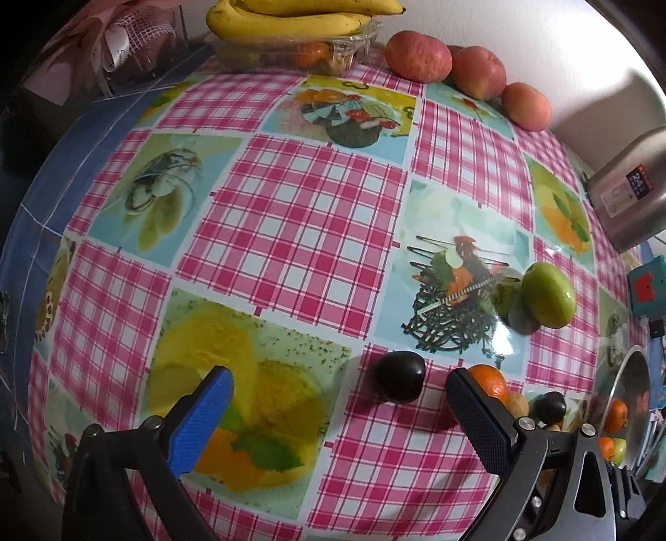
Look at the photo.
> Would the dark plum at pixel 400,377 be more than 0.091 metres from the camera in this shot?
Yep.
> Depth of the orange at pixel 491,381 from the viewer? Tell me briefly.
Its depth is about 0.107 metres.
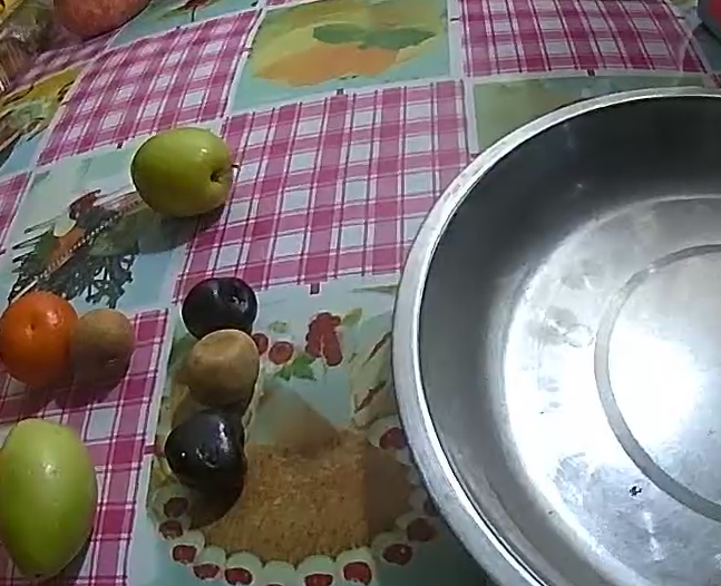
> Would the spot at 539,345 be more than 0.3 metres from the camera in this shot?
Nope.
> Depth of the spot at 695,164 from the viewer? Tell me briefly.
Its depth is about 0.245 metres.
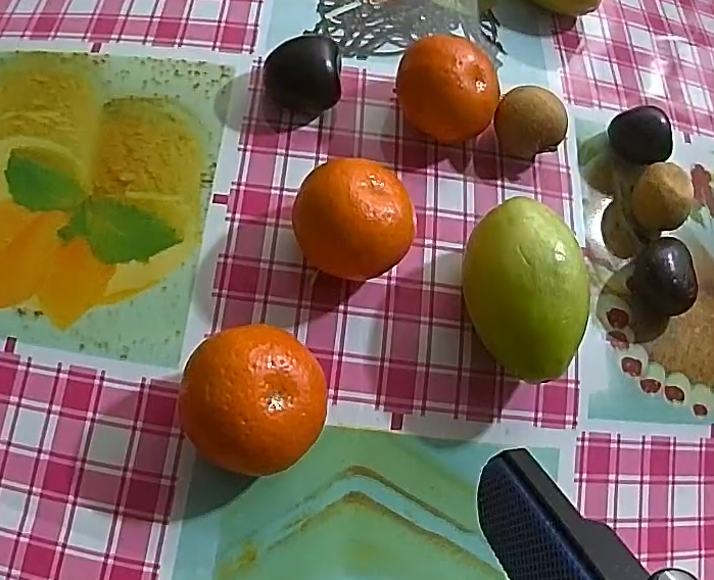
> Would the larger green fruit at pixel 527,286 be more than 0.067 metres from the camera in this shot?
Yep.
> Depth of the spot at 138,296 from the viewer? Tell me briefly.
Its depth is about 0.184 metres.
